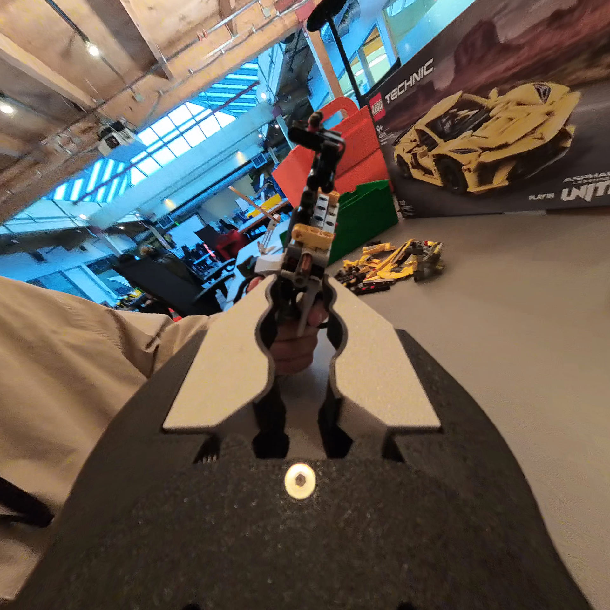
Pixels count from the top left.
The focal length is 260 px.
| the surface at (224, 411) distance to camera (millimeters) | 66 |
| depth at the surface at (470, 366) (millimeters) | 229 |
| camera range to the surface at (72, 74) (millimeters) | 3316 |
| camera range to the surface at (524, 392) (millimeters) | 189 |
| more distant: the surface at (400, 29) or the surface at (403, 298) | surface at (400, 29) |
| real distance the surface at (72, 74) to the surface at (391, 264) (millimeters) | 5167 |
| depth at the surface at (391, 264) (millimeters) | 449 |
| the surface at (403, 298) to the surface at (470, 366) straight line (millimeters) | 149 |
